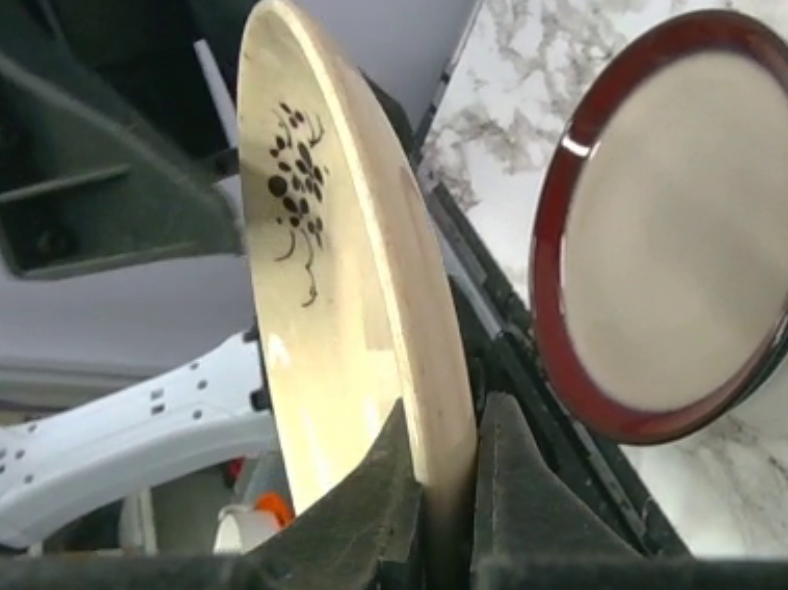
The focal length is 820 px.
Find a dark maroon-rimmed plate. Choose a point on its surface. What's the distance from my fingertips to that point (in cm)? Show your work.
Where the fingertips would meet: at (464, 411), depth ~ 14.9 cm
Dark maroon-rimmed plate: at (685, 225), depth ~ 38.4 cm
Forward = object depth - fingertip depth = 38.4 - 14.9 = 23.5 cm
Right of the fingertips ~ 9.4 cm
Down from the fingertips ~ -5.6 cm
Distance = sqrt(forward**2 + right**2 + down**2) = sqrt(23.5**2 + 9.4**2 + (-5.6)**2) = 25.9 cm
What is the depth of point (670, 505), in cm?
40.2
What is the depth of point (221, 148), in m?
0.262
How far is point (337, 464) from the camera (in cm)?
21.3
